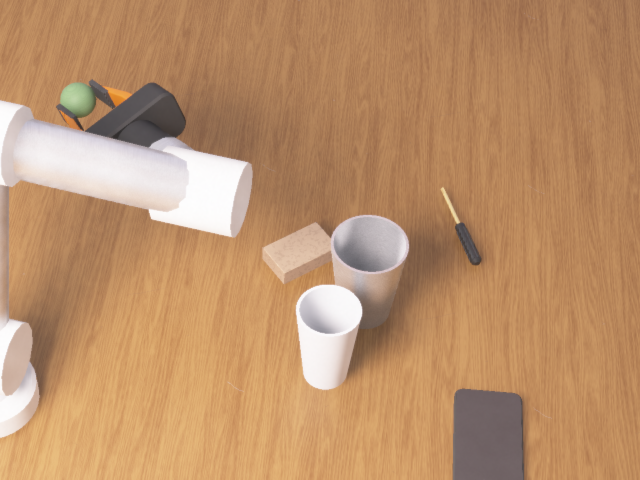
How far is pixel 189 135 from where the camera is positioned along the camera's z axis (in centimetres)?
176.6

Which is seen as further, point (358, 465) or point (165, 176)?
point (358, 465)

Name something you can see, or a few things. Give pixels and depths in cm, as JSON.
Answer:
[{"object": "cup", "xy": [327, 318], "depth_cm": 150.2}]

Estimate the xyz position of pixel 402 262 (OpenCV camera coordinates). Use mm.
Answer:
(89, 24, 1492)

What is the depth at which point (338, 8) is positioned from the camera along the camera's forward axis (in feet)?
6.38

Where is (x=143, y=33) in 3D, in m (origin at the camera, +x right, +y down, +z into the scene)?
(-0.241, -0.282, 1.894)

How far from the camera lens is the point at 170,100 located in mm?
1473

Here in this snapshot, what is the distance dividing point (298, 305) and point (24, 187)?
44.0cm

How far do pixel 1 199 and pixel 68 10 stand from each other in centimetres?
66.9

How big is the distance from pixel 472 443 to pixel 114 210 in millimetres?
525

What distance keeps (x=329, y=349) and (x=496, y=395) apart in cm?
20.0

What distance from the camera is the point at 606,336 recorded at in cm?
157.6

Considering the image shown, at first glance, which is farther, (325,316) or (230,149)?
(230,149)

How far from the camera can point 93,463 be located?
1.44 m

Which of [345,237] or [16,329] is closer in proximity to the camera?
[16,329]

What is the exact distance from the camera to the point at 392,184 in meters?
1.72

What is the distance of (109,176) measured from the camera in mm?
1320

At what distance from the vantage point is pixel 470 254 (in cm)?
163.5
